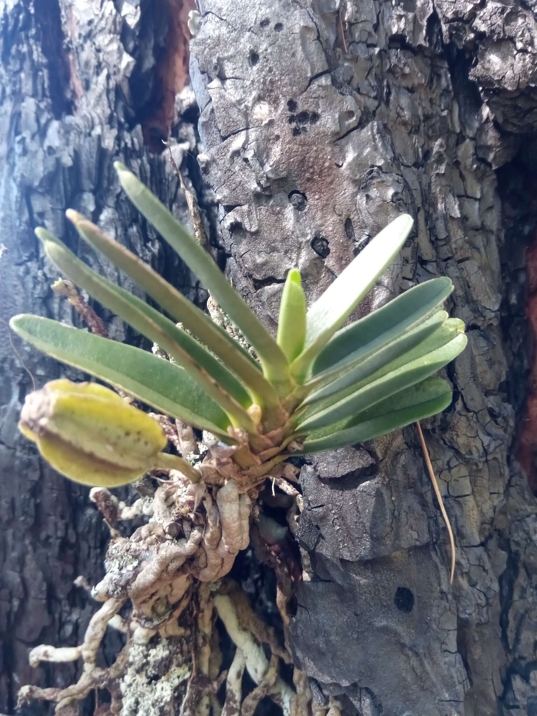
* **the epiphytic orchid plant at pixel (x=238, y=422) width (real):** 0.119 metres
* **the epiphytic orchid plant at pixel (x=238, y=422) z distance from camera:** 0.127 metres
